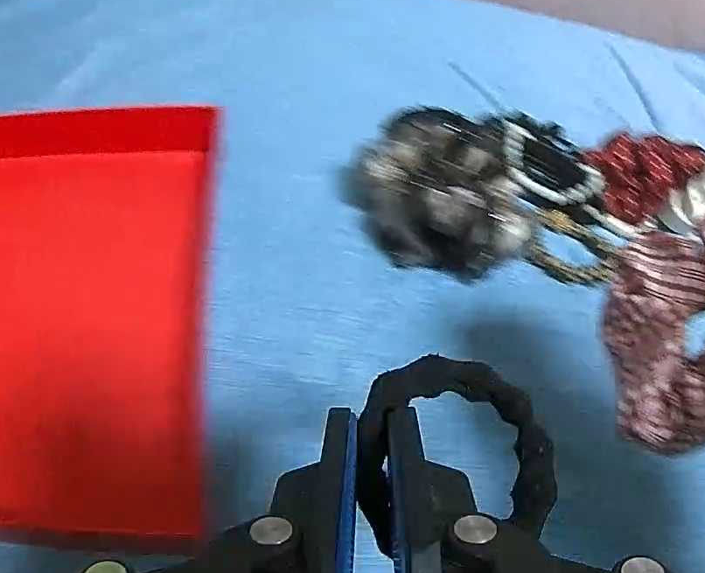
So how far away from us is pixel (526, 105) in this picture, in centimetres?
39.1 cm.
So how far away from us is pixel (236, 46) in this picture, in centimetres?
39.7 cm.
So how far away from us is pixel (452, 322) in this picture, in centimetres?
26.2 cm.
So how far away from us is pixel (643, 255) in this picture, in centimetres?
15.7 cm.
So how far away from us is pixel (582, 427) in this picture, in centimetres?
23.2 cm.
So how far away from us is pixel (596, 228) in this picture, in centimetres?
32.0 cm.
